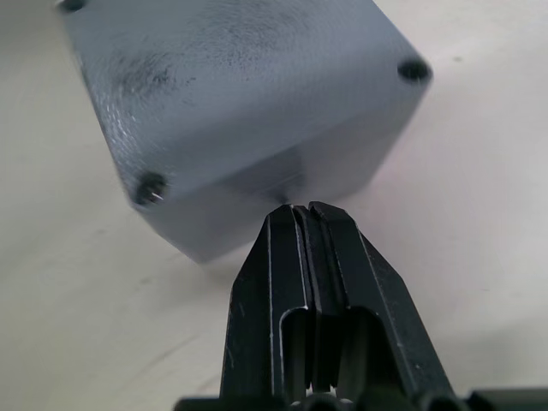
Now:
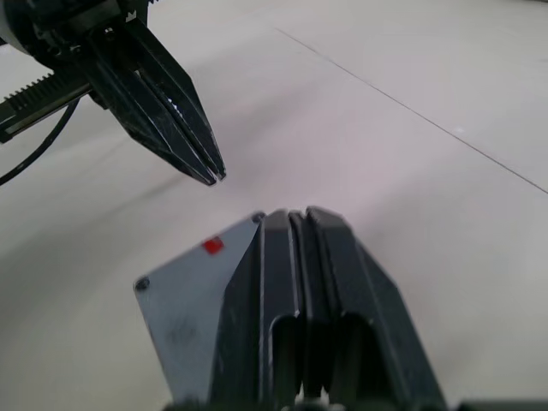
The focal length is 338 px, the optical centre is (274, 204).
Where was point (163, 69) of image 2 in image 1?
moved
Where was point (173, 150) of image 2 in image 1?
moved
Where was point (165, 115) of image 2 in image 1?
moved
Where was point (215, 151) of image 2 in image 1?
moved
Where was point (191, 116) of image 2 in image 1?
moved
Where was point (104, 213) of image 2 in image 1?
out of view
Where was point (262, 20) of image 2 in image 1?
out of view
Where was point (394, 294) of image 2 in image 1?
on the gripper
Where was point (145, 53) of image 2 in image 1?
moved
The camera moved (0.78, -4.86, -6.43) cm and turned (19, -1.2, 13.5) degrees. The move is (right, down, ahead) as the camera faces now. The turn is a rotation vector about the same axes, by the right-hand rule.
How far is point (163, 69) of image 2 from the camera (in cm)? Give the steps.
In image 1: it moved, so can't triangulate
Depth ~ 12.9 cm
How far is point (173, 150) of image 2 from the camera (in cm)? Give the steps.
In image 1: it moved, so can't triangulate
Depth ~ 12.1 cm
